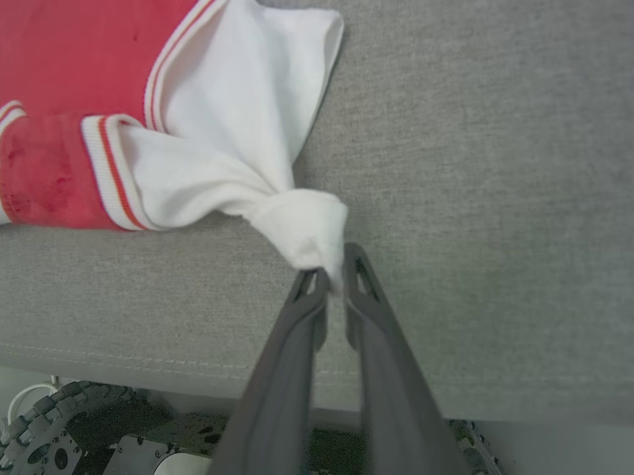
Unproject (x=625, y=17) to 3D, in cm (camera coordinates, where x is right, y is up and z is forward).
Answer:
(10.2, 7.3, 9.5)

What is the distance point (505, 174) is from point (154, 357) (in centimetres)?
17.7

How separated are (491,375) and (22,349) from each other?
254 mm

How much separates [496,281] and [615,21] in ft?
0.311

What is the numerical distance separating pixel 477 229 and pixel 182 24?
0.491ft

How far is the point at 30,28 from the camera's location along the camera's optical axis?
18.3cm

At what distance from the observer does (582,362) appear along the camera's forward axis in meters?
0.103

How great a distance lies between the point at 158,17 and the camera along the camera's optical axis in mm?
150

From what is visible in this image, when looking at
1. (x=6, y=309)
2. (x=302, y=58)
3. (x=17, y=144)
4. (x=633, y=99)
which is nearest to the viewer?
(x=633, y=99)

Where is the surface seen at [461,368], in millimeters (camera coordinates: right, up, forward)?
(53, -48, 115)

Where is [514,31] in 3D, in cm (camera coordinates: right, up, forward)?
(6.9, 7.2, 10.6)

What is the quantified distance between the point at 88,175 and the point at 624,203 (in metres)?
0.205

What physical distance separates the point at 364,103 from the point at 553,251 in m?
0.085

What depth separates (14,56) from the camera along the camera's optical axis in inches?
7.36

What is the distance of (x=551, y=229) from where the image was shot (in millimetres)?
105

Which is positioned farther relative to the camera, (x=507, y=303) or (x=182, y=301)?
(x=182, y=301)

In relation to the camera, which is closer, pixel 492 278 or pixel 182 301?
pixel 492 278

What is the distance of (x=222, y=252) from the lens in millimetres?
148

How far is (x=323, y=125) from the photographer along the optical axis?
0.427 ft

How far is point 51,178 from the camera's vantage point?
0.151m

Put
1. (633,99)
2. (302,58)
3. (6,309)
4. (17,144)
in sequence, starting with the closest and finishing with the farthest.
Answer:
(633,99), (302,58), (17,144), (6,309)

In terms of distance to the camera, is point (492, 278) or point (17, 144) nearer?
point (492, 278)

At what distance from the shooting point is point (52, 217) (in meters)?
0.159
